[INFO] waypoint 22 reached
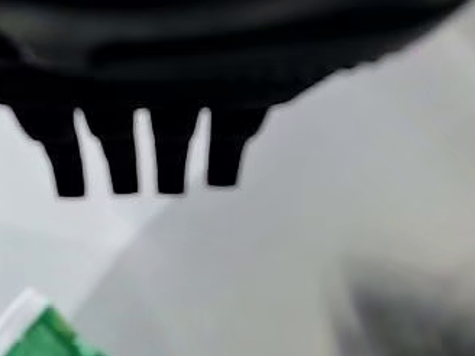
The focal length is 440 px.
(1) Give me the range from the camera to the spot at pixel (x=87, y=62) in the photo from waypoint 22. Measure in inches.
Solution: 2.4 in
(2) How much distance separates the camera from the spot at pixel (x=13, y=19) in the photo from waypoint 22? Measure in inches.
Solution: 2.0 in
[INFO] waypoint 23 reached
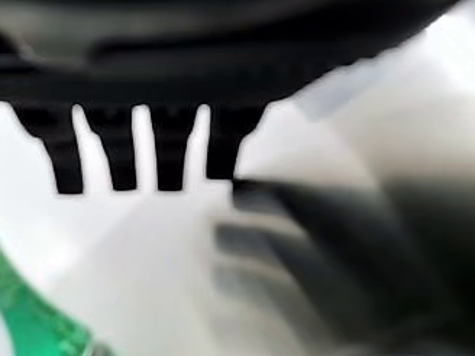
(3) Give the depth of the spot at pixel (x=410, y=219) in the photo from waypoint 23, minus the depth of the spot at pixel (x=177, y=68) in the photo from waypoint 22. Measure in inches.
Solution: 2.3 in
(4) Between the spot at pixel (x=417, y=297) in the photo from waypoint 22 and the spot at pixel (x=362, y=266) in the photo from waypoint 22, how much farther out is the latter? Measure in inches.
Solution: 0.9 in
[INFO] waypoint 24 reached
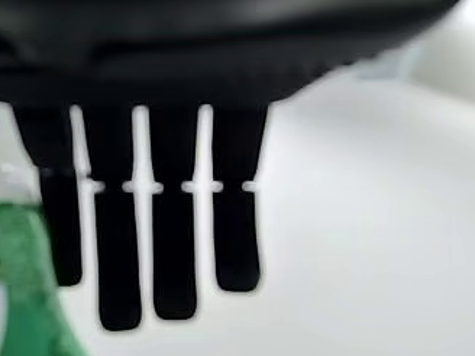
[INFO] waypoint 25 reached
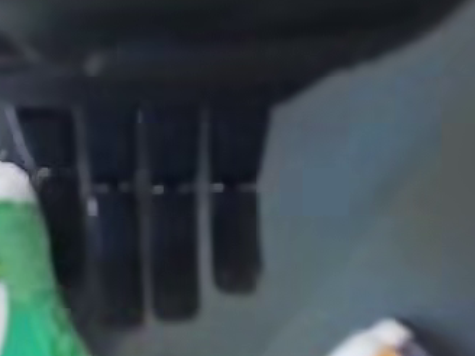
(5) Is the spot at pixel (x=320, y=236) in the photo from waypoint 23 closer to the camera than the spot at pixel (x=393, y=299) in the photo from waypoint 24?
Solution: yes
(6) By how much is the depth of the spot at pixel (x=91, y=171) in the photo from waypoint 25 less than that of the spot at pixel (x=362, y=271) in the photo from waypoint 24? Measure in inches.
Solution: 31.3 in
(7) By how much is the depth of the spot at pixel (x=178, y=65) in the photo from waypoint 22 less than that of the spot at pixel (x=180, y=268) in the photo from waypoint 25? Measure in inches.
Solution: 1.8 in
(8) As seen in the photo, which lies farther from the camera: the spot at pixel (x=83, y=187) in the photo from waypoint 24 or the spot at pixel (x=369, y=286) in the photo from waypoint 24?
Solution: the spot at pixel (x=369, y=286) in the photo from waypoint 24
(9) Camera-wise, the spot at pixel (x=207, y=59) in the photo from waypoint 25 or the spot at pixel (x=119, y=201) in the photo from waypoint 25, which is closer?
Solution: the spot at pixel (x=207, y=59) in the photo from waypoint 25
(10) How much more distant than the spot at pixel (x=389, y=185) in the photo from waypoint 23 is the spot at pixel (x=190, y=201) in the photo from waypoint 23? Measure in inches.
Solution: 0.9 in
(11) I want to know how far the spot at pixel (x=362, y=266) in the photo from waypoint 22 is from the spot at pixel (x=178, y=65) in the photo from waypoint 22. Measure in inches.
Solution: 3.9 in
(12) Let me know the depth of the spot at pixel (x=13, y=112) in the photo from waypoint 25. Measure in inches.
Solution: 3.7 in
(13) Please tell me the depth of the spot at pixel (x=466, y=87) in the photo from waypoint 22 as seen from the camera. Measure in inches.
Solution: 6.7 in
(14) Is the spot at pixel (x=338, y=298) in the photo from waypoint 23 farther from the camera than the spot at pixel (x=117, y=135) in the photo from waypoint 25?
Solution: yes
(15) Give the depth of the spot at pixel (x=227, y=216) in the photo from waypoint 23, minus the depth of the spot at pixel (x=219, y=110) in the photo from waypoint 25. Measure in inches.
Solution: 2.5 in
